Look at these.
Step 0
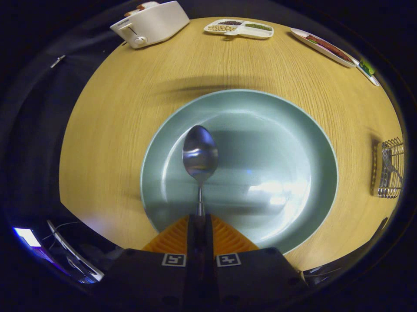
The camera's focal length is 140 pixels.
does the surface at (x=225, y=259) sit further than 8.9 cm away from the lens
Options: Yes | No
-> No
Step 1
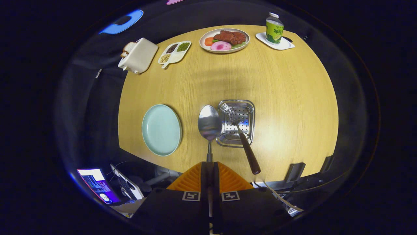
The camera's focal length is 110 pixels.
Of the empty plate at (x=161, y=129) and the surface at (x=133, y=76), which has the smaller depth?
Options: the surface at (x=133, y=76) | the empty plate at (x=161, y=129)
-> the empty plate at (x=161, y=129)
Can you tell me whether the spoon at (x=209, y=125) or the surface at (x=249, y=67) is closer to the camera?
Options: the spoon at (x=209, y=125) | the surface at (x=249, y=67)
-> the spoon at (x=209, y=125)
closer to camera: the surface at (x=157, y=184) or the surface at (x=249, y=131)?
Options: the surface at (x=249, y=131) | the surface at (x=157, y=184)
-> the surface at (x=249, y=131)
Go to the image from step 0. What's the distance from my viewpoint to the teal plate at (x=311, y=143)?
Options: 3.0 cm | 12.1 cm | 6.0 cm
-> 12.1 cm
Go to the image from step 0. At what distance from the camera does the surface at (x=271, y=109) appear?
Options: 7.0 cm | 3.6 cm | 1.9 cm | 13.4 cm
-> 13.4 cm
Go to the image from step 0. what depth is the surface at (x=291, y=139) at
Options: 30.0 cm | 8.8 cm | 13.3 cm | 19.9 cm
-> 13.3 cm
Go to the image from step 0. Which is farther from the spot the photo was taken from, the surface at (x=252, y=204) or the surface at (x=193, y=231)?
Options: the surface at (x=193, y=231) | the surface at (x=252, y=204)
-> the surface at (x=252, y=204)
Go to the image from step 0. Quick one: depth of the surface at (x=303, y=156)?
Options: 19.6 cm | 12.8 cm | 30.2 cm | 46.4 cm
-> 12.8 cm
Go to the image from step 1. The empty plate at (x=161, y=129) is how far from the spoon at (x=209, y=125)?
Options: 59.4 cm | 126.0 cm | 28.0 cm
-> 28.0 cm
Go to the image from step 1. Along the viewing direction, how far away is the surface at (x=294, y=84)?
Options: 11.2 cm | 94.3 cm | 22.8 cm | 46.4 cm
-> 22.8 cm
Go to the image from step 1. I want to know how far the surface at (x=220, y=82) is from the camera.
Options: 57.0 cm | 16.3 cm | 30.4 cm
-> 30.4 cm
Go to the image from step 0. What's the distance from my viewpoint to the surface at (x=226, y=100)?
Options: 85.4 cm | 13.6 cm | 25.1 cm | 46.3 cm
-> 13.6 cm
